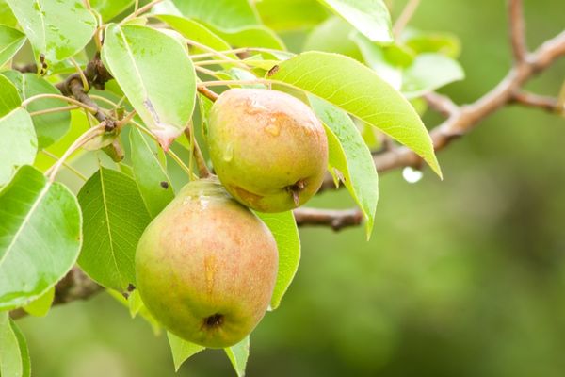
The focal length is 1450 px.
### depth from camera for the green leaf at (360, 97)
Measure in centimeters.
Close to 65.3 cm.

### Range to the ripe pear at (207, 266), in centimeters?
The ripe pear at (207, 266) sits about 59.4 cm away.

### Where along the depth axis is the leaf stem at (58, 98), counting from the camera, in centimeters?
Roughly 67.9 cm from the viewpoint.

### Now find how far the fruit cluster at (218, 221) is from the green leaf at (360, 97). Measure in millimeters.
94 mm or so.

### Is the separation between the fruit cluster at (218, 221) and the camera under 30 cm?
No

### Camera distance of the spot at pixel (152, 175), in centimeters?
66.4 cm.

